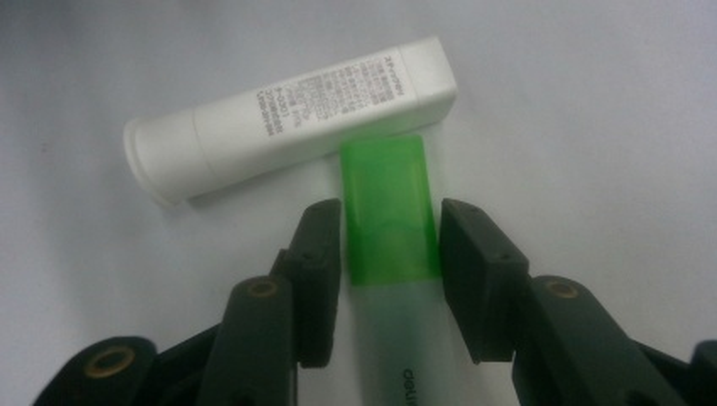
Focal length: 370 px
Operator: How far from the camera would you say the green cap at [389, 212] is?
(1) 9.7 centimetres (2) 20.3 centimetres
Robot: (1)
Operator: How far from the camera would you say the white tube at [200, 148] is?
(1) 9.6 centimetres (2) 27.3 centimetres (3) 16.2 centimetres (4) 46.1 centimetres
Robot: (1)
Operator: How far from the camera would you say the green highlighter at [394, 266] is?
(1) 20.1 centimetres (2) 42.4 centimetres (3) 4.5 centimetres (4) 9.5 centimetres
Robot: (4)
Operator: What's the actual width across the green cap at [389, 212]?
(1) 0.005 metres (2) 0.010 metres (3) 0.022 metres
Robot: (3)
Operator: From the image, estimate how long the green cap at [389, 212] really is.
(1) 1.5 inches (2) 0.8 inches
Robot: (1)
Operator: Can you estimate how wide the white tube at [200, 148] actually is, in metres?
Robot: 0.021 metres
